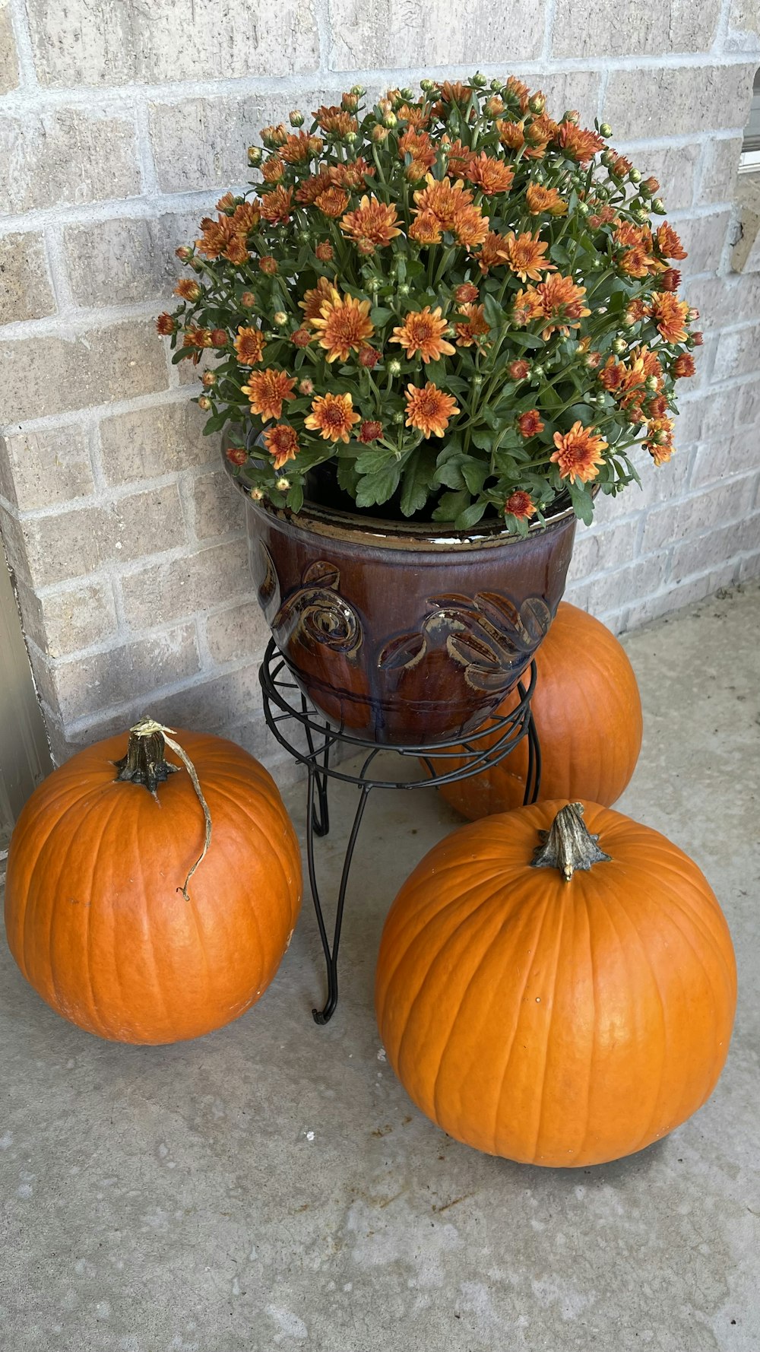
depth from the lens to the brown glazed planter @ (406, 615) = 1.33 meters
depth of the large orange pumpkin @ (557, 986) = 1.37 meters
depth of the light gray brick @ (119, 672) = 1.69 meters
